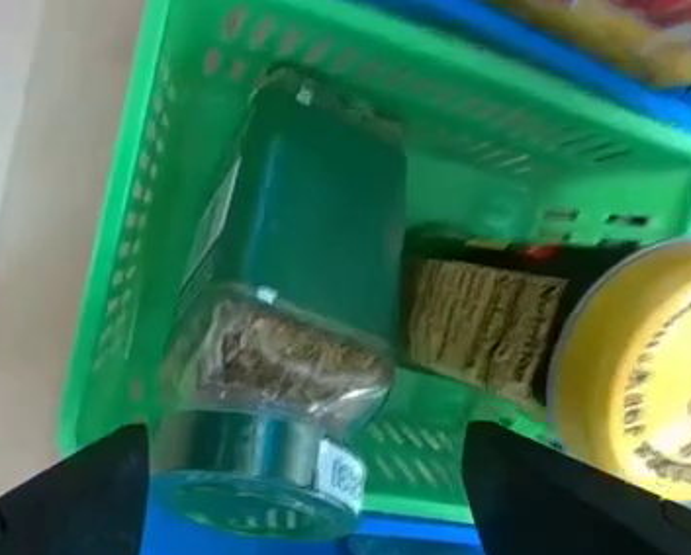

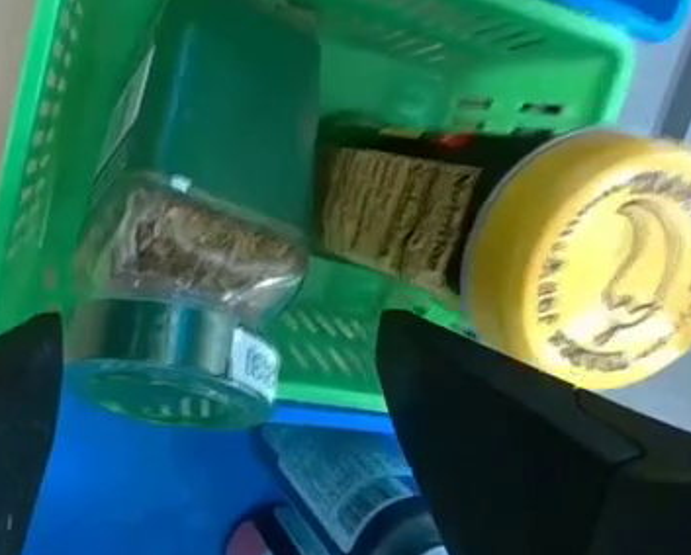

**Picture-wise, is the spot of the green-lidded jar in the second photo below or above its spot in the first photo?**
above

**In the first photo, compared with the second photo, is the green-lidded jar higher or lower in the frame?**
lower

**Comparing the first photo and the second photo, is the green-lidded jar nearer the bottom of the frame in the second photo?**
no

